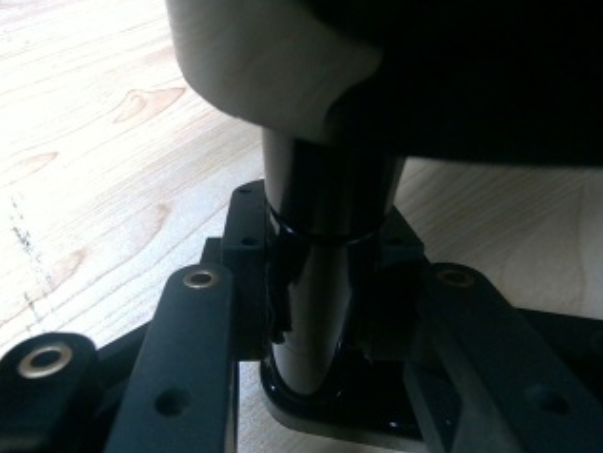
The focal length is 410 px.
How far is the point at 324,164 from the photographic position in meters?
0.066

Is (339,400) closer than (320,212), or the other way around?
(320,212)

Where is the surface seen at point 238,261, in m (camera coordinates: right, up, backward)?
(-0.013, -0.007, -0.084)

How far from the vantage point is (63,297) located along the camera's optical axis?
129 millimetres

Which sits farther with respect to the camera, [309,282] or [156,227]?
[156,227]

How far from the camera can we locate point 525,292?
0.136 m

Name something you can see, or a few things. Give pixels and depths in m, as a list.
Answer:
- glossy black post (331, 198): 0.070 m

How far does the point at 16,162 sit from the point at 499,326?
0.612 feet

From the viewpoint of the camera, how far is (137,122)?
0.185 meters

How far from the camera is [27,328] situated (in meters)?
0.122

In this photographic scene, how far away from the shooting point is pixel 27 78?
205mm

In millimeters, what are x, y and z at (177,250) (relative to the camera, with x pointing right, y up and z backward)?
(-43, -8, -142)

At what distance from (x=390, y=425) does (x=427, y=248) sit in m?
0.072

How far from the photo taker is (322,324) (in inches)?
3.33

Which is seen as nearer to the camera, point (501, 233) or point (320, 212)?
point (320, 212)

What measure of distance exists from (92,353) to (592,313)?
5.56 inches

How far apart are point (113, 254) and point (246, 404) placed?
7.4 centimetres

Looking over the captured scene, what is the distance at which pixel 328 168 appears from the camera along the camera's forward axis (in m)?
0.066
